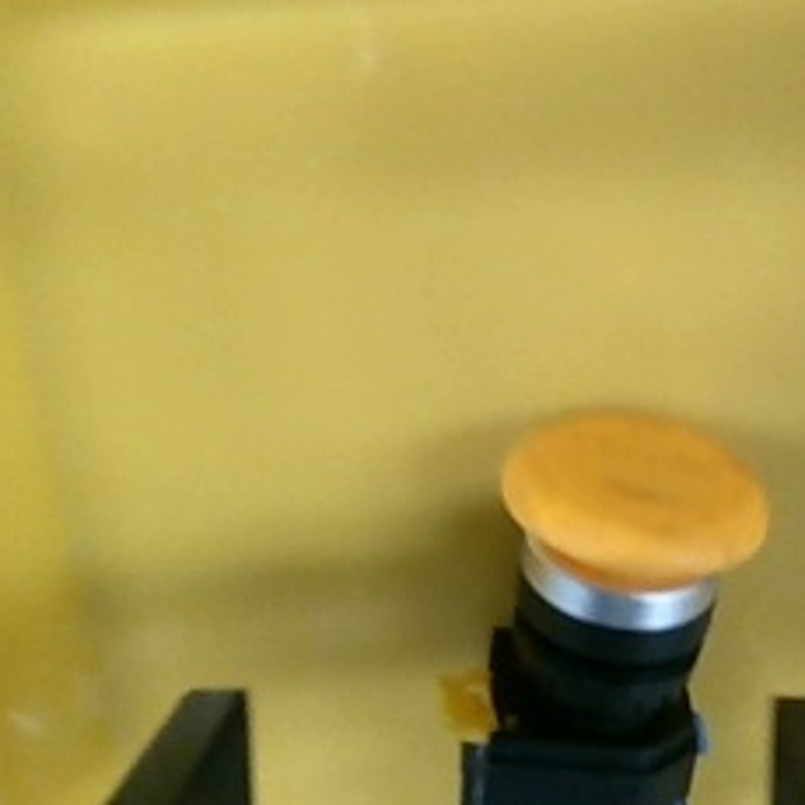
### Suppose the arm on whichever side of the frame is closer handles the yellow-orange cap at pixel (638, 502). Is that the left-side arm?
no

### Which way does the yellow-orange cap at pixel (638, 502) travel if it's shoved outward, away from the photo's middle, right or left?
right

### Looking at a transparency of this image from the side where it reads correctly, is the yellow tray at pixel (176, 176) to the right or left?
left

